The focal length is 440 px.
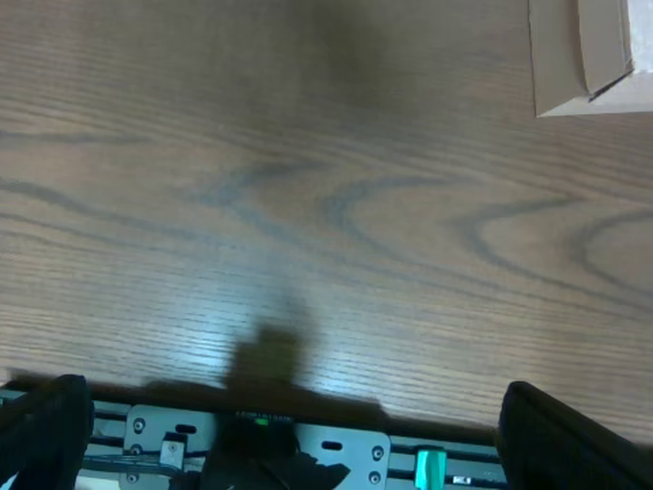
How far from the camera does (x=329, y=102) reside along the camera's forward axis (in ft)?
1.19

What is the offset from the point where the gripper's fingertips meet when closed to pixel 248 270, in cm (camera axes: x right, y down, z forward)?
(-5.6, -1.3, 26.1)

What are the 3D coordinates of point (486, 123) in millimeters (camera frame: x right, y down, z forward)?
(131, -101, 376)

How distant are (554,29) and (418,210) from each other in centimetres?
17.3

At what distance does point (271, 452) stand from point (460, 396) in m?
0.16

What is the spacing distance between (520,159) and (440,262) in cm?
10.8

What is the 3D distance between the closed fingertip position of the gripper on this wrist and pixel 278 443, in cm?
26.0

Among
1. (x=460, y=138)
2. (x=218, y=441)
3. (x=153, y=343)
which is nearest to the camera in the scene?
(x=218, y=441)

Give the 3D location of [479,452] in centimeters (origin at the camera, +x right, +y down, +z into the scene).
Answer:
(12.1, 16.5, 35.8)

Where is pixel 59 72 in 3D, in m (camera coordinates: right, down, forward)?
(-0.217, -0.140, 0.340)

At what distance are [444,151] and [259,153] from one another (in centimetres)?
15.2

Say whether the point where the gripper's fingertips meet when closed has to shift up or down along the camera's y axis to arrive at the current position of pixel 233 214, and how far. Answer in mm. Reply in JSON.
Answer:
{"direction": "up", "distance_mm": 59}

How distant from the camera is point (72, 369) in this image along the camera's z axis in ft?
1.12

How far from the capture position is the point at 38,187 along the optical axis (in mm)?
338

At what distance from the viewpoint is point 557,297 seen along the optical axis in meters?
0.38

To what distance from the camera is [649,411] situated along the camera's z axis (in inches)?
15.29

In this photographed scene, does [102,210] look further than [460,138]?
No

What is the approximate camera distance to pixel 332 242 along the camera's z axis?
1.189 ft

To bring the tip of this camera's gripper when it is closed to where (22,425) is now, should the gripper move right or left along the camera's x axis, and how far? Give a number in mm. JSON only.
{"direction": "left", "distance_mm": 43}

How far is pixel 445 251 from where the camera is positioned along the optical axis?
37.2 cm

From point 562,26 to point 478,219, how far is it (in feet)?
0.51

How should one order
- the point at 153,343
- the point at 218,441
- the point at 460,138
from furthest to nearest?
the point at 460,138, the point at 153,343, the point at 218,441

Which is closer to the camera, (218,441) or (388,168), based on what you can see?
(218,441)

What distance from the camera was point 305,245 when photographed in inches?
14.18

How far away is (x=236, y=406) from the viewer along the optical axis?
13.95 inches

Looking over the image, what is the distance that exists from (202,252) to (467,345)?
231mm

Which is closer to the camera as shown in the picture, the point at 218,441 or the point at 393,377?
the point at 218,441
